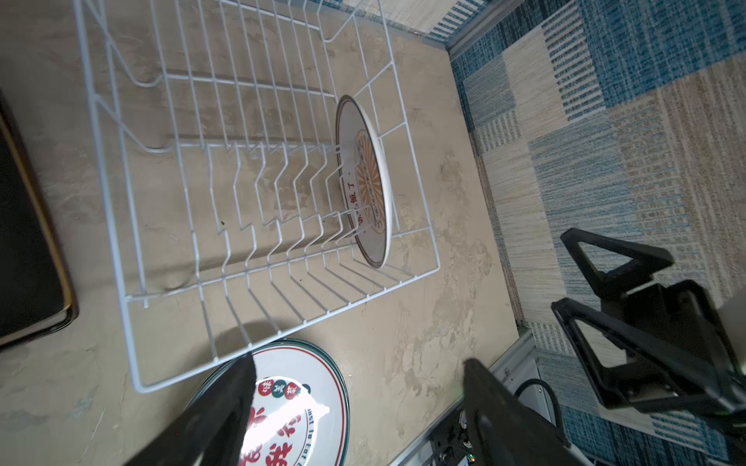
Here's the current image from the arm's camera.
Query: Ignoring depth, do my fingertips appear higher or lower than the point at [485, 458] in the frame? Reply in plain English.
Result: The fingertips are higher in the frame.
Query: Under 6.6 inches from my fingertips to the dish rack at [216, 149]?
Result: No.
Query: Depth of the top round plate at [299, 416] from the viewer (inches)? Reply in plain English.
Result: In this image, the depth of the top round plate at [299, 416] is roughly 12.8 inches.
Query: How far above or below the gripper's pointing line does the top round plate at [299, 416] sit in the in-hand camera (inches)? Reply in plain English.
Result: The gripper's vertical error to the top round plate at [299, 416], expressed in its own frame, is 10.2 inches down.
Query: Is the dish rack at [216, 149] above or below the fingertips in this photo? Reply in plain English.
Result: The dish rack at [216, 149] appears above the fingertips in the photo.
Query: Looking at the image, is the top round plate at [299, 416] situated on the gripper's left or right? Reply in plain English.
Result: In this image, the top round plate at [299, 416] sits on the gripper's left.
